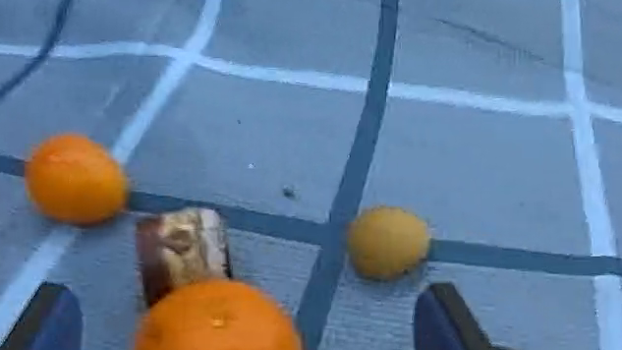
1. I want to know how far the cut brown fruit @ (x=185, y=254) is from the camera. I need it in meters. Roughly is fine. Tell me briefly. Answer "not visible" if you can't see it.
About 0.18 m from the camera.
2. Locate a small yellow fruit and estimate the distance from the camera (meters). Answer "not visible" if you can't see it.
(x=389, y=242), 0.20 m
